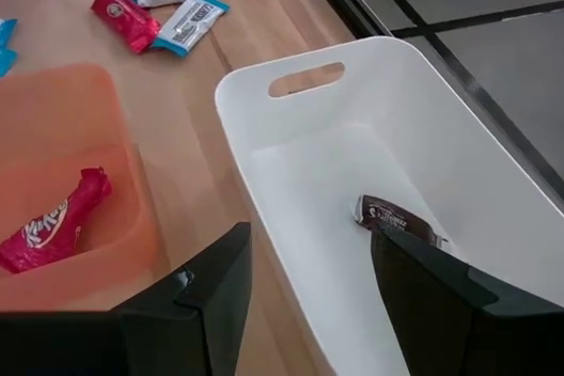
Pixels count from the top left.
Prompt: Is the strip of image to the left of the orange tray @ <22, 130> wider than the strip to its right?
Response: No

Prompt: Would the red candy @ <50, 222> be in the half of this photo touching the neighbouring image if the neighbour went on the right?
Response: No

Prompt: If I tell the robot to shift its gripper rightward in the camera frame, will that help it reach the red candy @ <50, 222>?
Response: No

